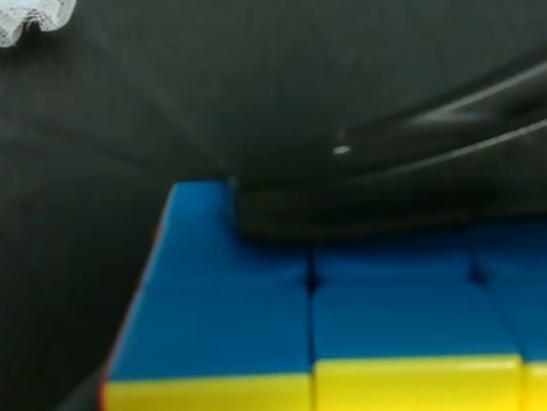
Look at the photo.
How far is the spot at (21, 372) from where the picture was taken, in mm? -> 334 millimetres
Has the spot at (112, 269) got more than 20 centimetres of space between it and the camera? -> Yes
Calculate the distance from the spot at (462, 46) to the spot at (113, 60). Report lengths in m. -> 0.267 metres
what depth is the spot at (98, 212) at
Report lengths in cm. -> 36.6 centimetres
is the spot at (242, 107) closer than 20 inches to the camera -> Yes
